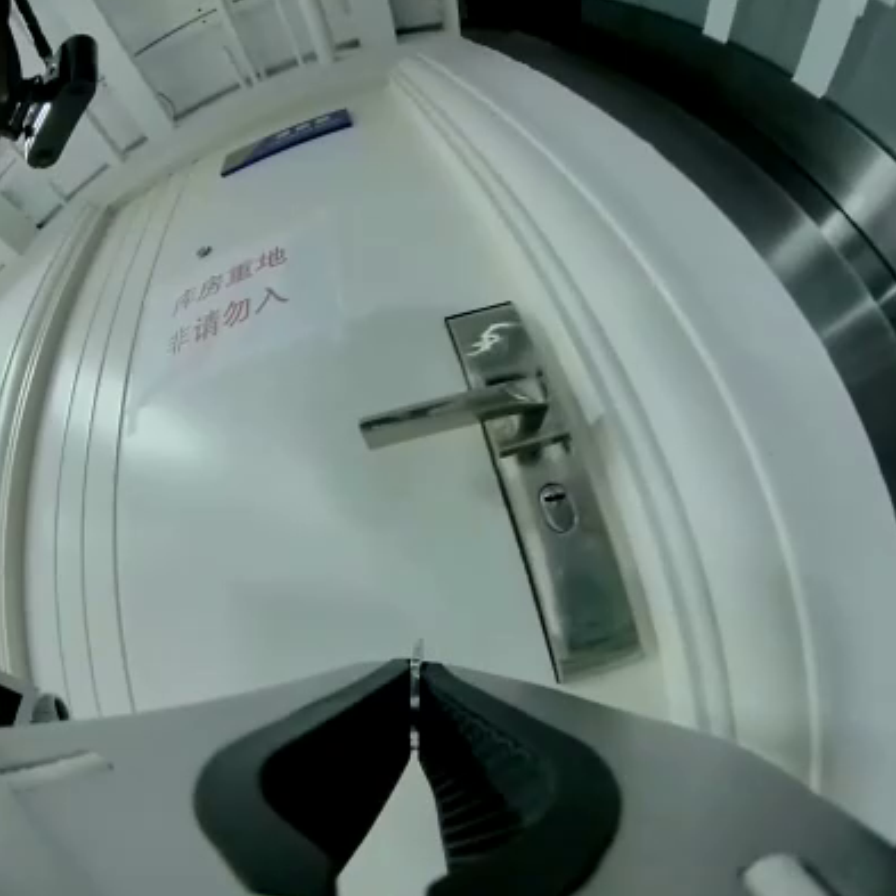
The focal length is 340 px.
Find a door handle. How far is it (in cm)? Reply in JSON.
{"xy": [514, 397], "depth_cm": 21.7}
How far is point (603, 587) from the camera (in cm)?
23.4
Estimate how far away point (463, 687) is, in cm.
8.8
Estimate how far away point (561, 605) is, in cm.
23.8
